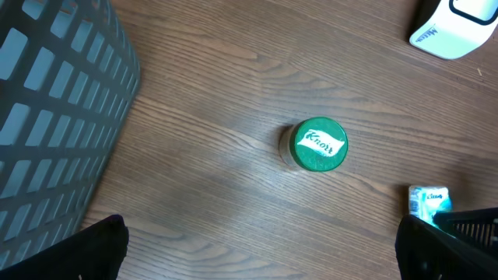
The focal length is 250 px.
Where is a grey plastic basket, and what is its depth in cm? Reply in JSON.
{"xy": [70, 66], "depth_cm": 17.9}
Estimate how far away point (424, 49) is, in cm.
40.5
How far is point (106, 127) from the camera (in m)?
0.278
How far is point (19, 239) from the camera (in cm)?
19.3
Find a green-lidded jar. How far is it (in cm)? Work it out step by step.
Pixel: (313, 145)
Endpoints: (313, 117), (313, 171)
Span in pixels = 171 - 117 = 54 px
Physical span ~ 6.3 cm
Depth = focal length * physical span / span in pixels = 250 * 6.3 / 54 = 29.2 cm
